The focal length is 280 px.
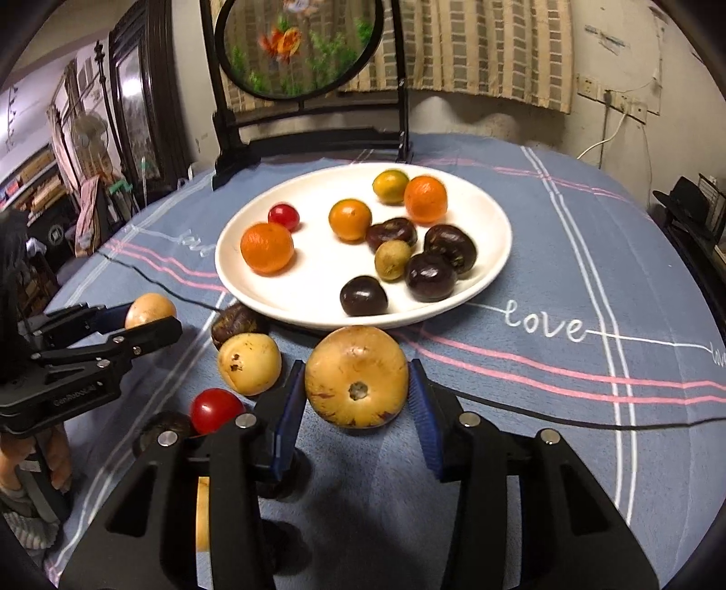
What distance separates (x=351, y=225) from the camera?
23.1 cm

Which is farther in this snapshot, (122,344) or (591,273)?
(591,273)

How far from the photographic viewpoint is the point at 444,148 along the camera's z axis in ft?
1.42

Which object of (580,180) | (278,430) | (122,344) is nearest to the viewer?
(278,430)

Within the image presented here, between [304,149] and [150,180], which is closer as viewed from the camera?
[304,149]

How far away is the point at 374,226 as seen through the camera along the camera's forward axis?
0.23m

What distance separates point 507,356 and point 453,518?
0.10 meters

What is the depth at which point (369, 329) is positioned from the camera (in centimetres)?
11.4

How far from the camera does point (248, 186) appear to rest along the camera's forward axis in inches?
15.80

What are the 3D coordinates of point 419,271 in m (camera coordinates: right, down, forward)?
(0.038, -0.016, 0.175)

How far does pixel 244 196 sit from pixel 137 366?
28.9cm

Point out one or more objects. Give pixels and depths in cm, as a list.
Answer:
- tan round fruit (357, 377): 10.2 cm
- white plate (490, 213): 22.6 cm

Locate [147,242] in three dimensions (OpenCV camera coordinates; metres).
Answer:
(-0.311, -0.080, 0.317)

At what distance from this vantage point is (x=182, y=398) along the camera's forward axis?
15.4 centimetres

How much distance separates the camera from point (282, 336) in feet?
0.61

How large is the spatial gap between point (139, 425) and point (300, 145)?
467 millimetres

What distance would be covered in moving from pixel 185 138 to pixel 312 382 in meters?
1.74

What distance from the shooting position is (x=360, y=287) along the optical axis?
0.553 feet
